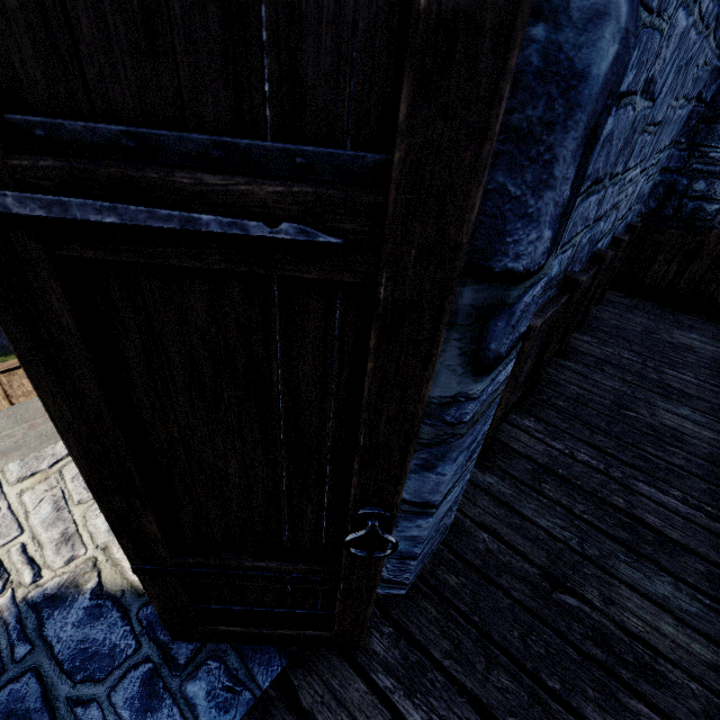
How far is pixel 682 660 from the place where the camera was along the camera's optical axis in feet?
5.54

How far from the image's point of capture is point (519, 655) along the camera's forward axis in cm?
165

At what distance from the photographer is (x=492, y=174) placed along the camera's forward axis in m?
0.65

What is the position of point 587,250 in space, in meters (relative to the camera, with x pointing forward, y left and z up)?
(2.94, -1.86, 0.90)

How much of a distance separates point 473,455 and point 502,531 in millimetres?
1109

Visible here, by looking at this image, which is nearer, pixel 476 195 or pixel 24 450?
pixel 476 195

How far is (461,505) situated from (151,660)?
5.66 feet

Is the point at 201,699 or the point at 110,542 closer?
the point at 201,699

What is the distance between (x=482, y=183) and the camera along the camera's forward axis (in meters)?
0.52

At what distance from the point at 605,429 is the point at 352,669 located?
8.60 ft

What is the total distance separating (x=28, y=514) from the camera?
1.96 metres

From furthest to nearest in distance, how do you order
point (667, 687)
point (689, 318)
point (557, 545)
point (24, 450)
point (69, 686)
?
point (689, 318), point (24, 450), point (557, 545), point (667, 687), point (69, 686)

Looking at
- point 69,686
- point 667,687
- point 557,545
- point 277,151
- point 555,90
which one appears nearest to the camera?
point 277,151

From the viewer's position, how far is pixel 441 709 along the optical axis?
1.47 metres

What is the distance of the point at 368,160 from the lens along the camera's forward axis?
531mm

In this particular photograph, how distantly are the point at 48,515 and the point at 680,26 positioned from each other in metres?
4.35

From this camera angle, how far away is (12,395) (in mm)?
2750

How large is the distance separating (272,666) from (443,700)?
73cm

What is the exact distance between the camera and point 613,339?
431 centimetres

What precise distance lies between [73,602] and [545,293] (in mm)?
3034

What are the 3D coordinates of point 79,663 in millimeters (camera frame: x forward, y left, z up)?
(1479, 1154, -1246)

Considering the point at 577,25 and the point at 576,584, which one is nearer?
the point at 577,25

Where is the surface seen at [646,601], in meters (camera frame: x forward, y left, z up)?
(1.89, -1.51, -1.27)
